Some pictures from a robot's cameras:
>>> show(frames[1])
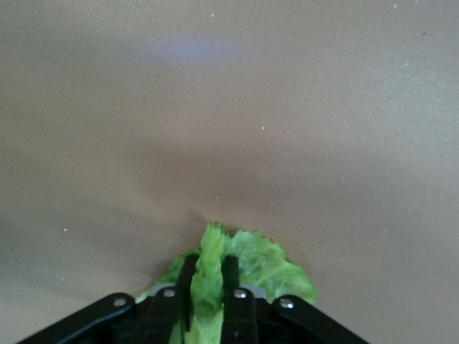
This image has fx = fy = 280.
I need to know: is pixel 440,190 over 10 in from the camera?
No
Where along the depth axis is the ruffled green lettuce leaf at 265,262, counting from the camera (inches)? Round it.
6
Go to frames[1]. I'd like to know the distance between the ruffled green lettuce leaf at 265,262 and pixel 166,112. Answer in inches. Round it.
4
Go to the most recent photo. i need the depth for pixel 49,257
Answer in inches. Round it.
6
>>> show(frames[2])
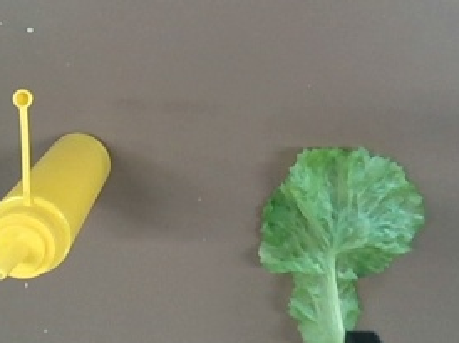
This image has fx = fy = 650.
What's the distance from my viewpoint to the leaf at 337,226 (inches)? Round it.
19
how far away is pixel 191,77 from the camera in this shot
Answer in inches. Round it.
18
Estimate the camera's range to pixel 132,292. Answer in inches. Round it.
21
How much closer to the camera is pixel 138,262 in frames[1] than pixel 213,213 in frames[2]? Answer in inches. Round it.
14
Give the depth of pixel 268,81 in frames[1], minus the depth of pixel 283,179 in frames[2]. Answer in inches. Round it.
-14
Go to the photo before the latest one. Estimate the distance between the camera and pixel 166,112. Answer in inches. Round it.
5
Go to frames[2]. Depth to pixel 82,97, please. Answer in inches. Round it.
19
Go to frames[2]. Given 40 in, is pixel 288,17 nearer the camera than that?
Yes
